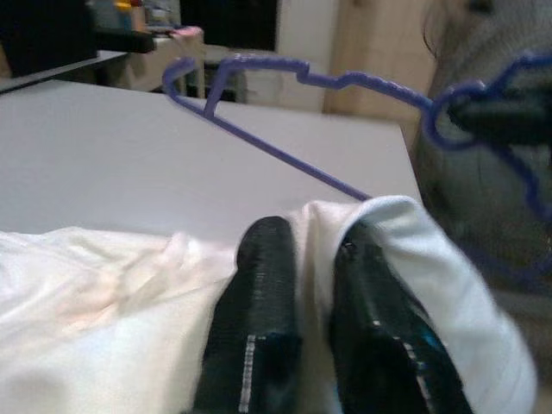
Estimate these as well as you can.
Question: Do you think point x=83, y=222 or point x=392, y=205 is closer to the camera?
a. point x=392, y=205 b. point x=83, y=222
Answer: a

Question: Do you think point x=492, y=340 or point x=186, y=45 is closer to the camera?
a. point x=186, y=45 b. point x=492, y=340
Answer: b

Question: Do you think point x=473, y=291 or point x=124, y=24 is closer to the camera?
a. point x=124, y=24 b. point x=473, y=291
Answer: b

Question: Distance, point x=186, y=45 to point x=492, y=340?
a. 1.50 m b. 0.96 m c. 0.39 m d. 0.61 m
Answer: a

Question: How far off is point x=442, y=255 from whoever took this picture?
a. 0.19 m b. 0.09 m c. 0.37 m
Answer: b

